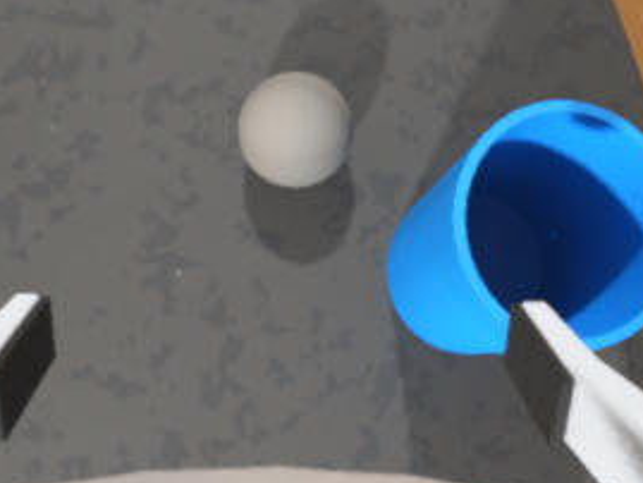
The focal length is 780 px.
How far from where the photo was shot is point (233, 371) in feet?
0.962

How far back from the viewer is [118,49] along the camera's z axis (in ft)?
1.011

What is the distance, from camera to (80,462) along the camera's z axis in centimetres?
28.4

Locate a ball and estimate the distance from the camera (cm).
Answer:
(295, 130), 26.5 cm

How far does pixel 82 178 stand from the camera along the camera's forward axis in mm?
300

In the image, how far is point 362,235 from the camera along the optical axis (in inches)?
11.97

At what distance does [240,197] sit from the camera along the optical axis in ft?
0.994

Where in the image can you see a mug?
(543,230)
